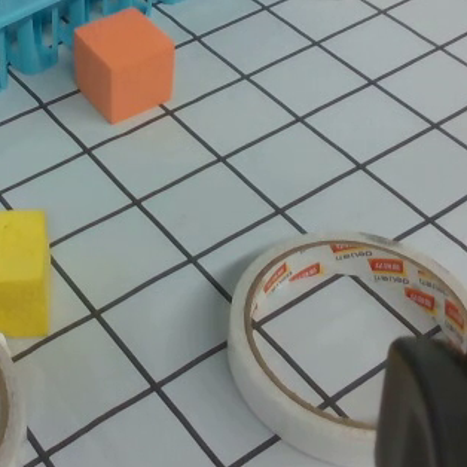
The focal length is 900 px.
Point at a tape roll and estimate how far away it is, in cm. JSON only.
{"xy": [307, 259], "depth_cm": 35.3}
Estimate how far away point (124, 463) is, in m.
0.305
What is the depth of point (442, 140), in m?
0.416
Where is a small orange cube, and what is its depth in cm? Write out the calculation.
Location: (122, 51)
Opposite edges: (77, 83), (174, 43)
Size in the image = √((174 - 77)² + (83 - 43)²) = 105 px
Real size ≈ 5.1 cm
Depth = focal length × real size / size in the image = 900 × 5.1 / 105 = 43.7 cm
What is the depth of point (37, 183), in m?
0.400
